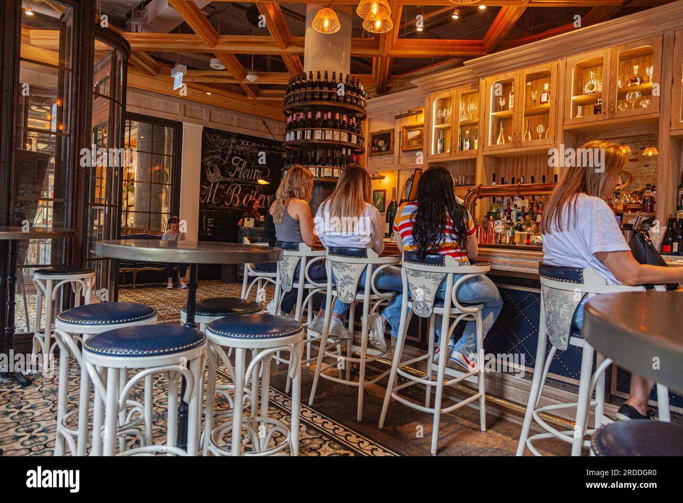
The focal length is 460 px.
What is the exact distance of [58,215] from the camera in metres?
3.85

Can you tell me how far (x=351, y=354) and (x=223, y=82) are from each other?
6.48 metres

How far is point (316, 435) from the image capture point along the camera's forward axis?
2.40m

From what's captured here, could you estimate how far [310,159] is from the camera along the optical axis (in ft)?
15.6

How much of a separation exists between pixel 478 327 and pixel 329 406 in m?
1.07

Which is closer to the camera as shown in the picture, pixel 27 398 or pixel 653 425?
pixel 653 425

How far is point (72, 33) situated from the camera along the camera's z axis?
12.5 feet

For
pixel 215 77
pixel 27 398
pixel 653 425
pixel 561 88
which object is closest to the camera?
pixel 653 425

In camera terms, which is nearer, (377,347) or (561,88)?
(377,347)

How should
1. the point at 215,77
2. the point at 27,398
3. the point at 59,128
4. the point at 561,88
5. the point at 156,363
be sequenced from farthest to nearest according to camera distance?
the point at 215,77
the point at 561,88
the point at 59,128
the point at 27,398
the point at 156,363

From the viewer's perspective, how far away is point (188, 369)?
5.27ft

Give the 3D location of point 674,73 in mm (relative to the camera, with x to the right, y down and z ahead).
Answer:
(3020, -1611, 4133)

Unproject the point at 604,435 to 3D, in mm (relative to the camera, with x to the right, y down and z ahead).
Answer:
(487, 340, 843)

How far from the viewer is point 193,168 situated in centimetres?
894

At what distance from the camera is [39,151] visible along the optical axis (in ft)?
12.1

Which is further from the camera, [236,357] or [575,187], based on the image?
[575,187]

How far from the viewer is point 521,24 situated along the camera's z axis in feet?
20.4

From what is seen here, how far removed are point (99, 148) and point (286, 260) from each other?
2.37 m

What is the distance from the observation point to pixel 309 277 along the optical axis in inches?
127

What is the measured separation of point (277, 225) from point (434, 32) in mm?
4768

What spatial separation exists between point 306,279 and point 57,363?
2.11 metres

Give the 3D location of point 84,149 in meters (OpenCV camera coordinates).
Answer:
(-2.21, -0.88, 3.93)
